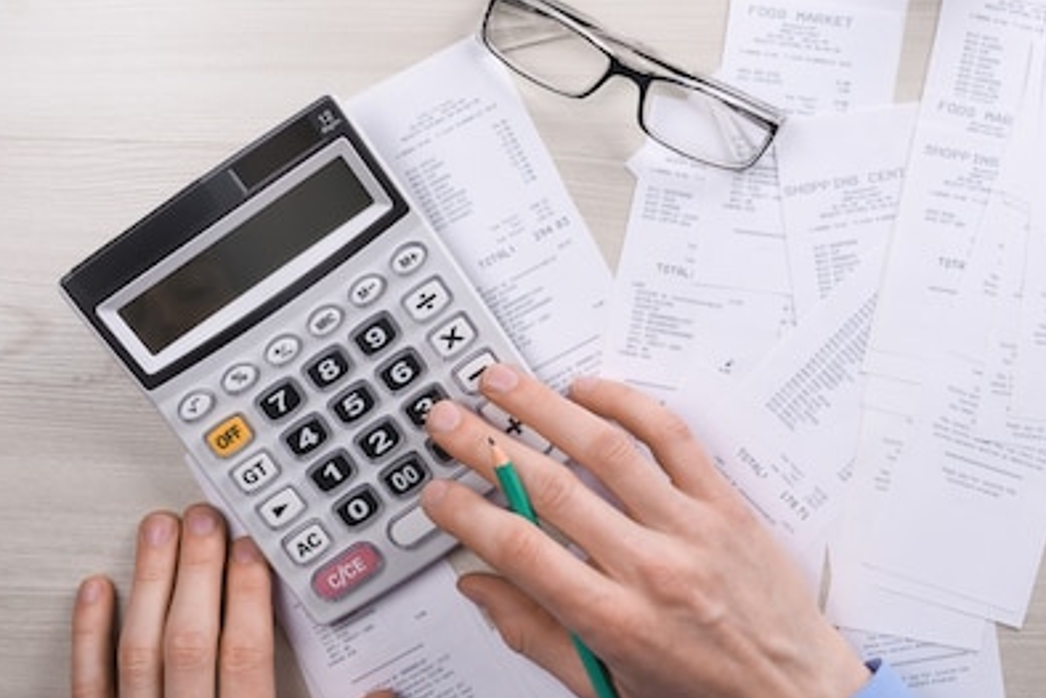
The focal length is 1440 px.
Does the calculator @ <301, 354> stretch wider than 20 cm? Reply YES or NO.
NO.
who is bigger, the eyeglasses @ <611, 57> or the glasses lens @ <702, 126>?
The eyeglasses.
